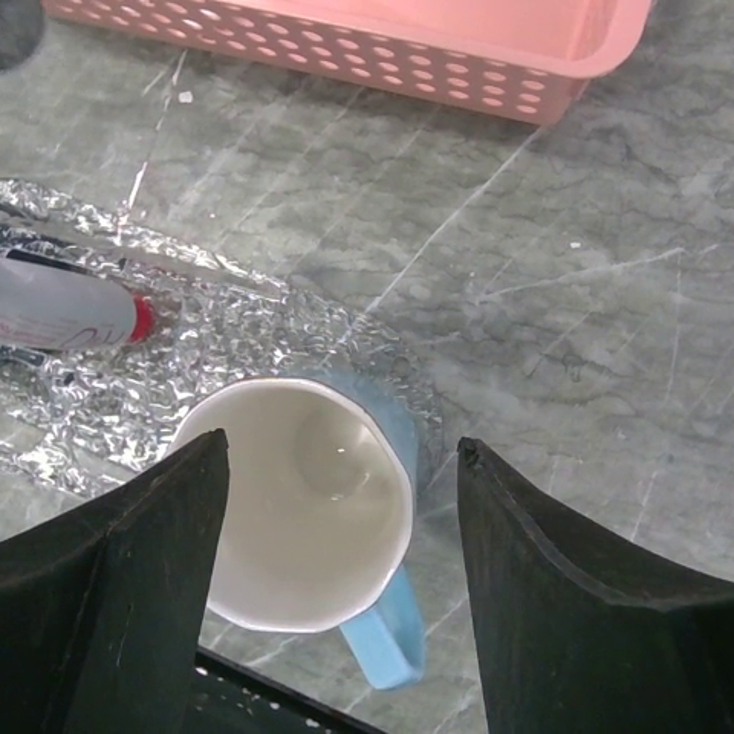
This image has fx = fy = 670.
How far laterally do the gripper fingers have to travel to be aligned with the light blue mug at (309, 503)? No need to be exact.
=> About 2 cm left, I think.
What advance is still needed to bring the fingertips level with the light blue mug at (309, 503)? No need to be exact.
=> Around 7 cm to go.
